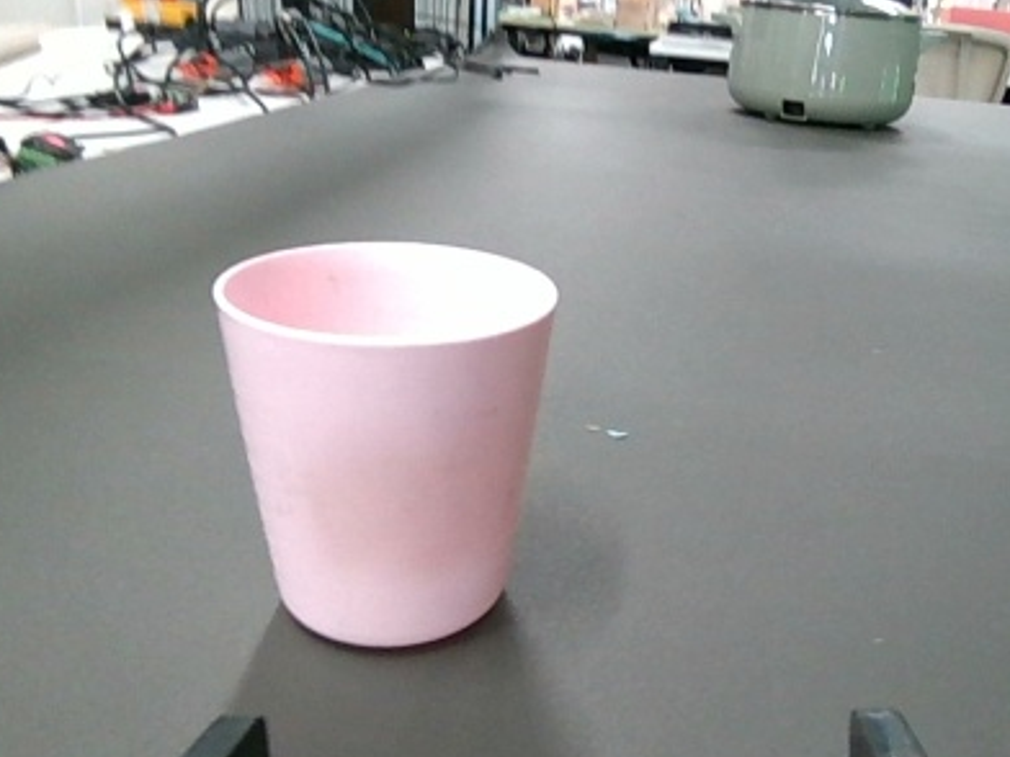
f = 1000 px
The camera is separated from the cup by 0.207 m.
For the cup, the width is 0.064 m.
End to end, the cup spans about 0.103 m.
